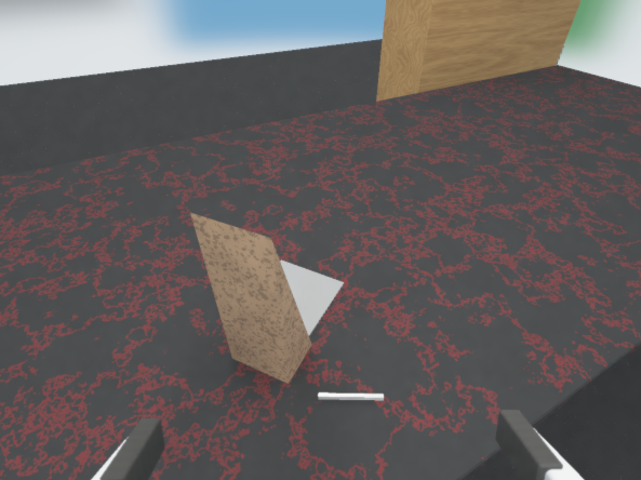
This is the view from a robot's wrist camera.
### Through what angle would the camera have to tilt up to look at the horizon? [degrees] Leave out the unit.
39

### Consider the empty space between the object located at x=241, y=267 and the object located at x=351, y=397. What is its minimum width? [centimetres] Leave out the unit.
4

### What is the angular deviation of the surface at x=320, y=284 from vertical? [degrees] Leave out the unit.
90

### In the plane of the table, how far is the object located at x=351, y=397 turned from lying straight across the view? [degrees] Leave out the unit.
1

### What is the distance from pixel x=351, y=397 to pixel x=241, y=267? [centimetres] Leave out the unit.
19

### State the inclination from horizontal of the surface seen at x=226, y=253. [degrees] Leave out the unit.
90

